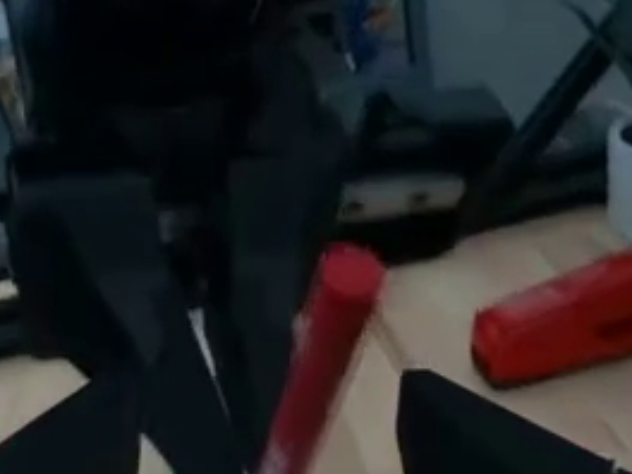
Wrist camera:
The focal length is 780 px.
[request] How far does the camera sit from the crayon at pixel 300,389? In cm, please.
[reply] Approximately 10.6 cm.
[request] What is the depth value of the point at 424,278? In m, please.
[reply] Approximately 0.623 m.
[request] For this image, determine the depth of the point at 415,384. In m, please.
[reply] Approximately 0.103 m.
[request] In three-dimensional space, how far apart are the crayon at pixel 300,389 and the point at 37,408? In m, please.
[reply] Approximately 0.507 m.
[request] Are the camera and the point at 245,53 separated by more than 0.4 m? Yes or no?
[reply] No.
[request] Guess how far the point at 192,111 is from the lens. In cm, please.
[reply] Approximately 18.6 cm.
